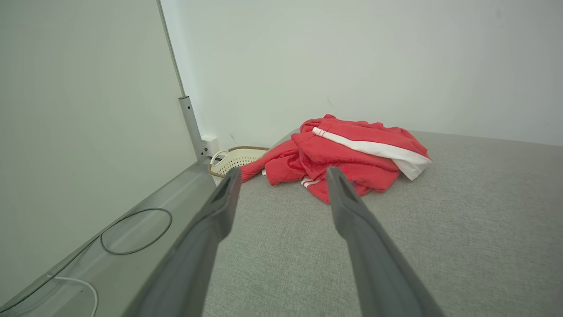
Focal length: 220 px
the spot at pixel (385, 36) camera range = 53.9 centimetres
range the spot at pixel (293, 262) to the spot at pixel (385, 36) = 58.0 centimetres
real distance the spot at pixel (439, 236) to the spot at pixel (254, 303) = 19.4 centimetres
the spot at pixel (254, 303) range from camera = 18.9 centimetres
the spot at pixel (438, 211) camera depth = 23.8 centimetres
